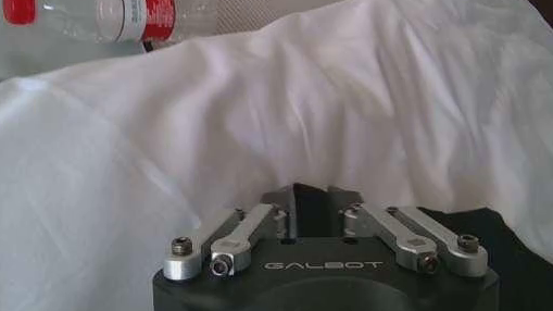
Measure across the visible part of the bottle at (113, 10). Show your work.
Real size ~ 21.1 cm
Edges: (3, 5), (215, 15)
Size in the image = sqrt((215 - 3)**2 + (15 - 5)**2) = 212 px
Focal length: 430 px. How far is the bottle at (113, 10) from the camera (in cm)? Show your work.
Depth = focal length * real size / size in the image = 430 * 21.1 / 212 = 42.8 cm
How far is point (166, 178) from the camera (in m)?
0.17
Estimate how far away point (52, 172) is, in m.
0.15
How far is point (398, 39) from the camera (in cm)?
47.6
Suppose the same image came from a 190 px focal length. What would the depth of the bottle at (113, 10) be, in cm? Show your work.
Depth = focal length * real size / size in the image = 190 * 21.1 / 212 = 18.9 cm
